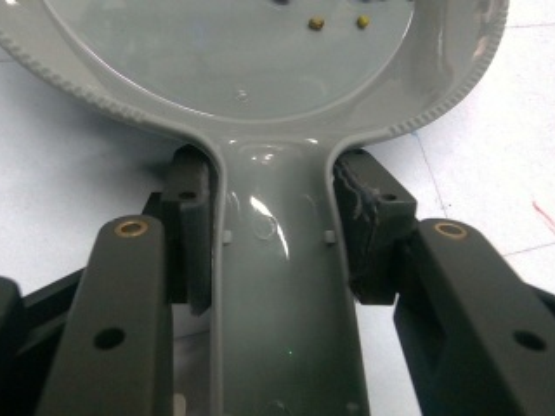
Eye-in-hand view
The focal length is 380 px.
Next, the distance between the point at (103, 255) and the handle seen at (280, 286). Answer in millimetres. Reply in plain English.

I get 36 mm.

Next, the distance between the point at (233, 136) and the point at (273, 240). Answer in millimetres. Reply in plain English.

I get 30 mm.

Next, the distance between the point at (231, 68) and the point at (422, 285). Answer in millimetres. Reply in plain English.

I get 81 mm.

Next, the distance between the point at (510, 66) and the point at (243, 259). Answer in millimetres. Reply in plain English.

I get 146 mm.

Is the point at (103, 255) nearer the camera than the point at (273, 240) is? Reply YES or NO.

YES

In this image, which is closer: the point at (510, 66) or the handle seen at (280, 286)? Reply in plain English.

Looks like the handle seen at (280, 286).

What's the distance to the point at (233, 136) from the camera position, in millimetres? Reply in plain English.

It's roughly 95 mm from the lens.

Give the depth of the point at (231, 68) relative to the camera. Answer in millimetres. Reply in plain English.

Looks like 113 mm.

